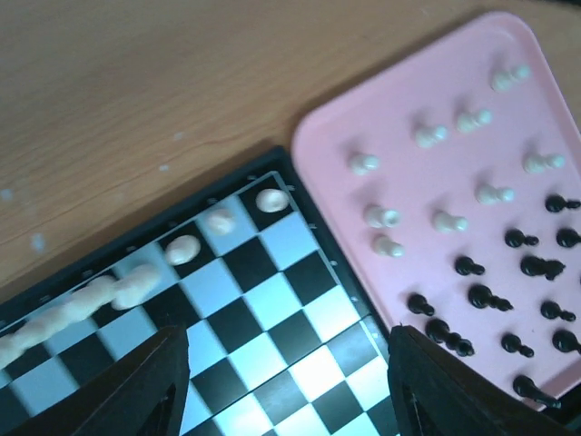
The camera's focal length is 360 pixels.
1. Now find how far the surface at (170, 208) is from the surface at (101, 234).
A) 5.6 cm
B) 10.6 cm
A
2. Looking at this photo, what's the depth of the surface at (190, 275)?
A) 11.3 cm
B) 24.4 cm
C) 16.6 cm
B
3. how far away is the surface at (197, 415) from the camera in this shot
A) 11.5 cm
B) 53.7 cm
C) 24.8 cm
C
